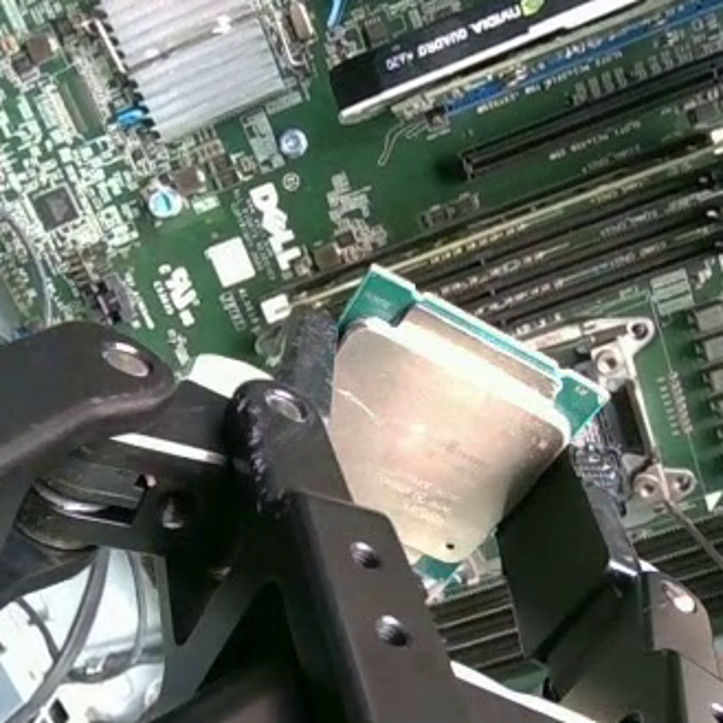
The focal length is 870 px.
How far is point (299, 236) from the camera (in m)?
0.28
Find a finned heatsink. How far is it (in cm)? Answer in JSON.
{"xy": [183, 23], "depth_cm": 24.6}
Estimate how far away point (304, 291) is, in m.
0.28
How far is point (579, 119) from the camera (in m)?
0.26
